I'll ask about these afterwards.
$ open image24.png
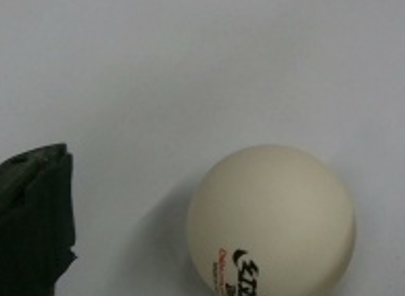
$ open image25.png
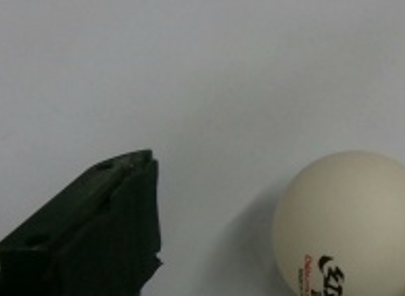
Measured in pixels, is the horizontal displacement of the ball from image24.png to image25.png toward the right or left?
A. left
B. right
B. right
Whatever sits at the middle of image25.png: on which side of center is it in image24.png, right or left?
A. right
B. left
B. left
